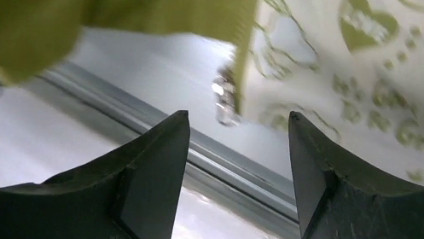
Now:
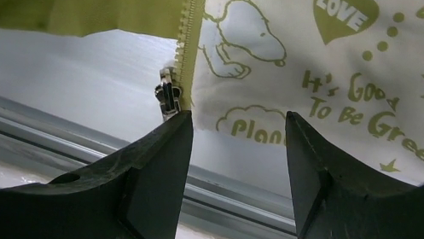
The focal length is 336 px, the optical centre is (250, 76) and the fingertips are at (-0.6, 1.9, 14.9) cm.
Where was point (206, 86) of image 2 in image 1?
[255, 84]
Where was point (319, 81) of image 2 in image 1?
[346, 85]
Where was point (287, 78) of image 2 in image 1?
[321, 81]
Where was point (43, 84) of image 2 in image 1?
[138, 74]
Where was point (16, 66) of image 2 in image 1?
[122, 60]
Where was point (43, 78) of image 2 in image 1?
[138, 70]
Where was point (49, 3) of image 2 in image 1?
[147, 13]
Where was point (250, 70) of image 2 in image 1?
[290, 73]
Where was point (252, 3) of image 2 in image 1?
[291, 17]
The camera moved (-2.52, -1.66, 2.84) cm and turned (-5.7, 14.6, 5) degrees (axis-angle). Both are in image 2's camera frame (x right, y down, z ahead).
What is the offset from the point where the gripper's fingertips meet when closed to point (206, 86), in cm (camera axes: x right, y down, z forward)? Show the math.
Match in image 1: (255, 84)
Lens distortion: small
With the camera's turn undone = (255, 84) rotated by (5.7, -14.6, -5) degrees = (167, 53)
Parallax in x = 167 - 206 = -39 px
Pixels from centre = 167 - 250 = -83 px
Depth = (focal length * move right - pixels from centre * move ahead) / parallax = (336 * (-2.52) - (-83) * 2.84) / (-39) = (-846.72 - (-235.72)) / (-39) = -611 / (-39) = 15.7 cm
Right of the camera = (x - centre x) * depth / focal length = (206 - 250) * 15.7 / 336 = -2.1 cm
Down from the camera = (y - centre y) * depth / focal length = (86 - 76) * 15.7 / 336 = 0.5 cm
Offset = (right, down, depth) - fingertips = (-2.1, 0.5, 15.7) - (-0.6, 1.9, 14.9) = (-1.5, -1.4, 0.8) cm
Between the fingers? no
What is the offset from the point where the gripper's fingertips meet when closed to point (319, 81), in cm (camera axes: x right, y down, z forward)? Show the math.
Match in image 1: (346, 85)
Lens distortion: small
With the camera's turn undone = (346, 85) rotated by (5.7, -14.6, -5) degrees = (257, 47)
Parallax in x = 257 - 319 = -62 px
Pixels from centre = 257 - 250 = 7 px
Depth = (focal length * move right - pixels from centre * move ahead) / parallax = (336 * (-2.52) - 7 * 2.84) / (-62) = (-846.72 - 19.88) / (-62) = -866.6 / (-62) = 14.0 cm
Right of the camera = (x - centre x) * depth / focal length = (319 - 250) * 14.0 / 336 = 2.9 cm
Down from the camera = (y - centre y) * depth / focal length = (81 - 76) * 14.0 / 336 = 0.2 cm
Offset = (right, down, depth) - fingertips = (2.9, 0.2, 14.0) - (-0.6, 1.9, 14.9) = (3.5, -1.7, -0.9) cm
Between the fingers? maybe
